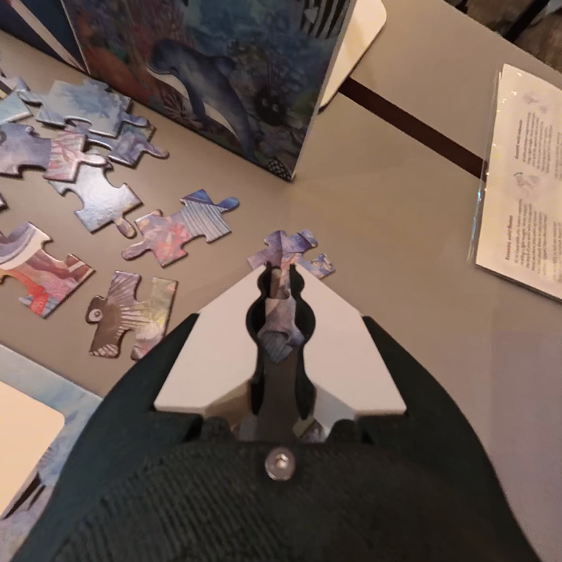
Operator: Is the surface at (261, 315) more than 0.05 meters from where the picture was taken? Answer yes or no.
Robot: Yes.
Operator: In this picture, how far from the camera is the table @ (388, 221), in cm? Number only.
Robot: 18
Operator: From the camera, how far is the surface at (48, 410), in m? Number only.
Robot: 0.12
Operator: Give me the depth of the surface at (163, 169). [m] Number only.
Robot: 0.17
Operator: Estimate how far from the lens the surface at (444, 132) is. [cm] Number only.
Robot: 21
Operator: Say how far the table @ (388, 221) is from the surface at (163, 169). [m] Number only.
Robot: 0.16
